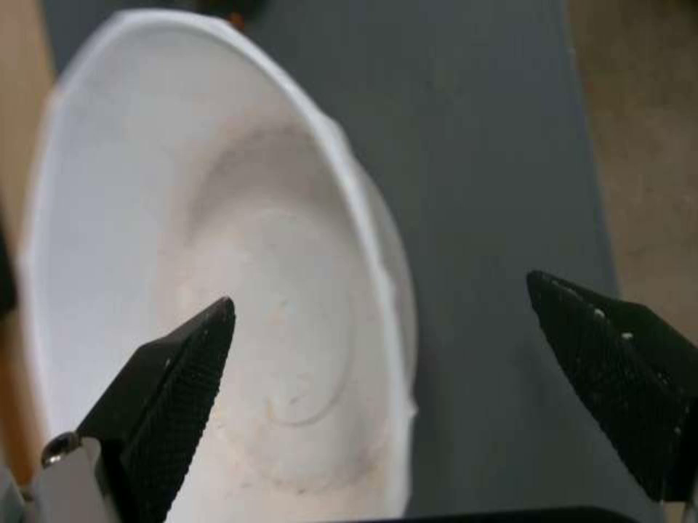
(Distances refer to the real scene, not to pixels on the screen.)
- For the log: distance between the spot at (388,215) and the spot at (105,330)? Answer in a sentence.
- The spot at (105,330) lies at a distance from the spot at (388,215) of about 8 inches.
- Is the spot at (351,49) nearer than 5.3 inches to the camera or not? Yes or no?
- no
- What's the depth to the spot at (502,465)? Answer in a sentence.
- The picture puts the spot at (502,465) at a depth of 9 inches.
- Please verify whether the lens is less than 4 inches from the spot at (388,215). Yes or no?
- no
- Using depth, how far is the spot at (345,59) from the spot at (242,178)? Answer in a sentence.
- The actual distance between the spot at (345,59) and the spot at (242,178) is close to 4 inches.
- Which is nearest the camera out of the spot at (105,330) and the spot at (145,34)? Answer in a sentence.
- Checking the spot at (105,330) against the spot at (145,34), the one with less depth is the spot at (145,34).
